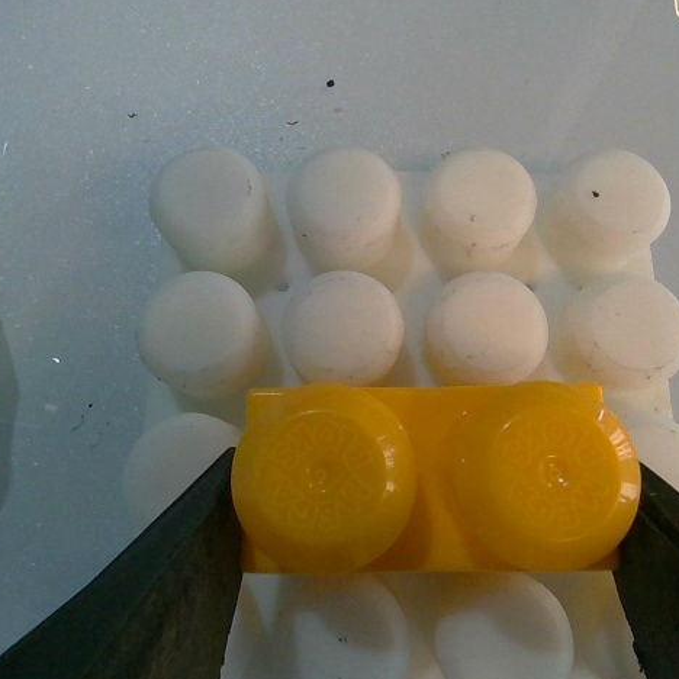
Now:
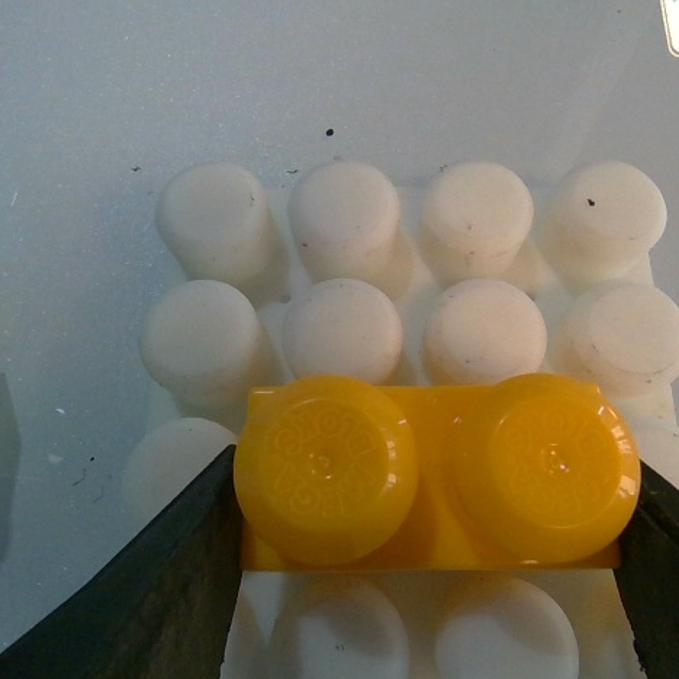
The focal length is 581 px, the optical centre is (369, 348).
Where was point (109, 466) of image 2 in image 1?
[107, 414]
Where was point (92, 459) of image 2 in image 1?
[89, 406]
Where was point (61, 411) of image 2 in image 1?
[59, 358]
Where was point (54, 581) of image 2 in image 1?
[53, 522]
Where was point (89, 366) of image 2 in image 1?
[86, 315]
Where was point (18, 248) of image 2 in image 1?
[12, 194]
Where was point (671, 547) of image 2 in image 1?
on the gripper
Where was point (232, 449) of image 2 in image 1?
on the gripper
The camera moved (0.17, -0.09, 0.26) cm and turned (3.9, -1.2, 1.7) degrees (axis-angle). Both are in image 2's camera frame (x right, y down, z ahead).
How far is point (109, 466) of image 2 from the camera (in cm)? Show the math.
Same point in image 1: (107, 414)
Lens distortion: small
With the camera's turn undone = (107, 414) rotated by (-3.9, 1.2, -1.7) degrees = (121, 461)
Disparity in x = 121 - 109 = 12 px
Pixels from centre = 121 - 369 = -248 px
Depth = (focal length * move right - pixels from centre * move ahead) / disparity = (581 * 0.17 - (-248) * 0.26) / 12 = (98.77 - (-64.48)) / 12 = 163.25 / 12 = 13.6 cm
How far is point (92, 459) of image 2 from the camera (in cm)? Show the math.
Same point in image 1: (89, 406)
Lens distortion: small
With the camera's turn undone = (89, 406) rotated by (-3.9, 1.2, -1.7) degrees = (104, 454)
Disparity in x = 104 - 92 = 12 px
Pixels from centre = 104 - 369 = -265 px
Depth = (focal length * move right - pixels from centre * move ahead) / disparity = (581 * 0.17 - (-265) * 0.26) / 12 = (98.77 - (-68.9)) / 12 = 167.67 / 12 = 14.0 cm
